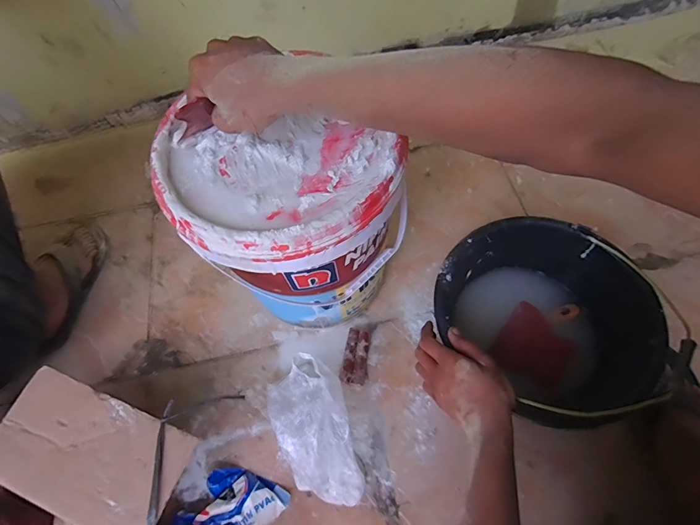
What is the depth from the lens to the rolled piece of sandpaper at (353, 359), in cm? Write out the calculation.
Opposite edges: (358, 327), (353, 384)
True size across the view ~ 10.2 cm
Size in the image = sqrt((358 - 353)**2 + (384 - 327)**2) = 57 px
Focal length ~ 380 px
Depth = focal length * true size / size in the image = 380 * 10.2 / 57 = 68.0 cm
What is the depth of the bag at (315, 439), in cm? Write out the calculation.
Opposite edges: (299, 352), (337, 505)
True size across the view ~ 24.2 cm
Size in the image = sqrt((337 - 299)**2 + (505 - 352)**2) = 158 px
Depth = focal length * true size / size in the image = 380 * 24.2 / 158 = 58.2 cm
